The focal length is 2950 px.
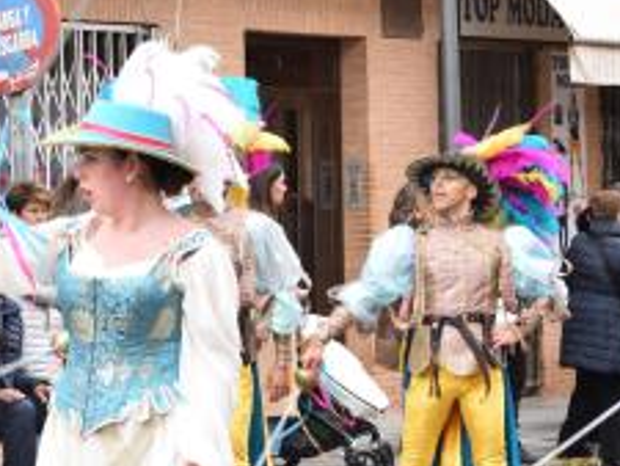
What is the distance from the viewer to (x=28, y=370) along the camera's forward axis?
15016 millimetres

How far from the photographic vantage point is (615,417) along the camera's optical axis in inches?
708

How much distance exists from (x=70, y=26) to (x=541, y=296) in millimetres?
7637

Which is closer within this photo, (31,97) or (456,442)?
(456,442)

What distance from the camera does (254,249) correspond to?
40.3ft

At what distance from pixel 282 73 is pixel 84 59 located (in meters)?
2.89

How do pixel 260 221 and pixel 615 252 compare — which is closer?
pixel 260 221

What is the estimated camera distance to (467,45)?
23.2 meters

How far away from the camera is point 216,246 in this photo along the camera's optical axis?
7.60m

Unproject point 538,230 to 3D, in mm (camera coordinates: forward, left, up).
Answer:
(13417, -1043, 12)

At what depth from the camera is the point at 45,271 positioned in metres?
7.72

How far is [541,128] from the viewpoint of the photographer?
2394 centimetres

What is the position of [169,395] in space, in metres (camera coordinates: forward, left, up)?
(7.45, 0.35, -0.41)

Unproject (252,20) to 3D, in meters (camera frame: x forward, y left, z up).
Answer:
(20.87, 0.41, 1.50)

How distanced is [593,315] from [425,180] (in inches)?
229

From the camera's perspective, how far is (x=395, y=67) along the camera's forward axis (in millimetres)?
22331

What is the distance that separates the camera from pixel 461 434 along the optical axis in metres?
12.2

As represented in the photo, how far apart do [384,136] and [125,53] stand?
2793 millimetres

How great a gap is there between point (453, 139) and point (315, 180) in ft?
26.8

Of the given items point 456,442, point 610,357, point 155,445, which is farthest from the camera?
point 610,357

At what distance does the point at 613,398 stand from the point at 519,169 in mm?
5410

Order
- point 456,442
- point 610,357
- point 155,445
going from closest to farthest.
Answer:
point 155,445 → point 456,442 → point 610,357

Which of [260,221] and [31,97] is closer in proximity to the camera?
[260,221]
